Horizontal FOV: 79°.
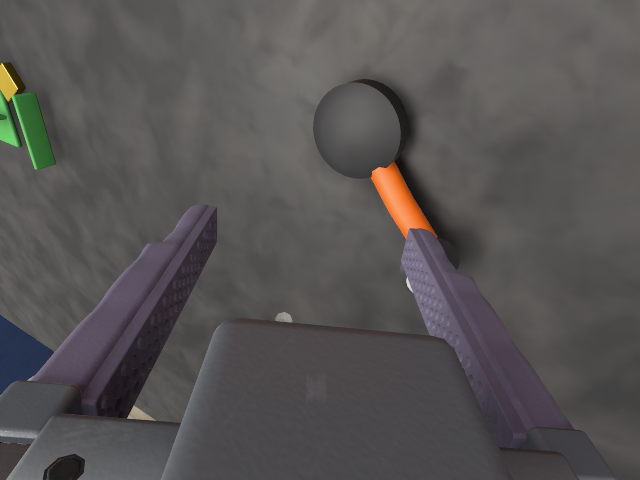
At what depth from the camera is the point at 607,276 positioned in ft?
0.653

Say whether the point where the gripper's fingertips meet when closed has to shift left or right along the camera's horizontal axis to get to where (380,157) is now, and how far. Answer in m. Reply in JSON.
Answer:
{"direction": "right", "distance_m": 0.036}

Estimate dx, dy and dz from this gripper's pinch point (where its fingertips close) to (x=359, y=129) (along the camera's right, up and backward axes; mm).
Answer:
(24, 56, -39)

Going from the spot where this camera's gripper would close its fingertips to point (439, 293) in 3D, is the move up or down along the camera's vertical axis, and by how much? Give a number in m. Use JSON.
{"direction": "down", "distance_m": 0.019}

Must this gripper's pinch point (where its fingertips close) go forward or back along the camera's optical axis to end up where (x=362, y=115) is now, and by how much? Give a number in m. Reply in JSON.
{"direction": "forward", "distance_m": 0.034}

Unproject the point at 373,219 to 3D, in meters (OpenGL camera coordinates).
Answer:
(0.034, 0.013, -0.250)

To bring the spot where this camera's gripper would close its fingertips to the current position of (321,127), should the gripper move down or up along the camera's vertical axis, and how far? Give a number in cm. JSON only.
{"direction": "up", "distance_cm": 6.0}

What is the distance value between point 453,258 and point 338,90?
0.109 metres

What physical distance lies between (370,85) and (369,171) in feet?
0.147

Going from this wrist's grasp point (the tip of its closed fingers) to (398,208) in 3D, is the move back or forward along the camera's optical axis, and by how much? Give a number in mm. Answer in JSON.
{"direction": "forward", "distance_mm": 47}

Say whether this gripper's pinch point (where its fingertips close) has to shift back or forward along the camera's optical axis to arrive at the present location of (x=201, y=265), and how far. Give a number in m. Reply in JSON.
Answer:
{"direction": "back", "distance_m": 0.025}

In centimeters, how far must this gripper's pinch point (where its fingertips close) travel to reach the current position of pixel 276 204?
12.1

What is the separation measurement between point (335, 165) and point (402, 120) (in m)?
0.045

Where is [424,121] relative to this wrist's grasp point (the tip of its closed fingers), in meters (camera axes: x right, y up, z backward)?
(0.059, 0.061, -0.039)

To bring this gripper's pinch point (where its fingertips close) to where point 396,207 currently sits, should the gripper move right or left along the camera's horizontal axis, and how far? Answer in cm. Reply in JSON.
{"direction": "right", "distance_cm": 4.6}

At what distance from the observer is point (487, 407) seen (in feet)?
0.292

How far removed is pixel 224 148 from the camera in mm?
284

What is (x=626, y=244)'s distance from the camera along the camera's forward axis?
0.188 meters

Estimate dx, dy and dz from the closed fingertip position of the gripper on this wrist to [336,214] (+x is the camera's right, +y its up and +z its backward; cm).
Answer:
(1.4, 1.5, -9.4)

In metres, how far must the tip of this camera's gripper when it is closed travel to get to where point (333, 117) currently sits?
0.078
